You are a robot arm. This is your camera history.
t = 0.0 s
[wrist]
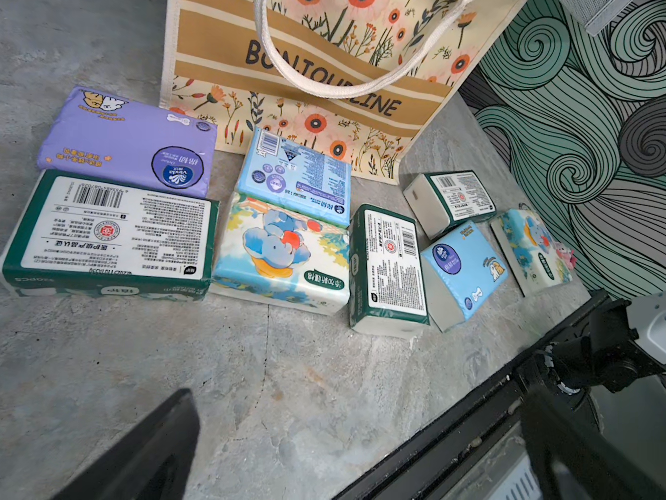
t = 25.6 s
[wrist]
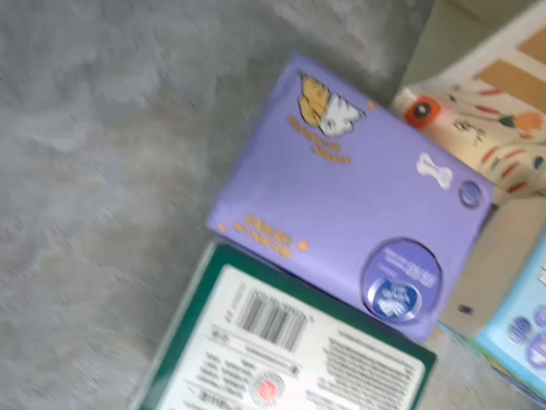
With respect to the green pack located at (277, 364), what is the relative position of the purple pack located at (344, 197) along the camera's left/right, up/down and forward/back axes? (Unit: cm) 3.4 cm to the right, then 8.0 cm up, then 0.6 cm forward
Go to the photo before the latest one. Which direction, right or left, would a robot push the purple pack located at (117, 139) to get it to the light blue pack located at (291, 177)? right
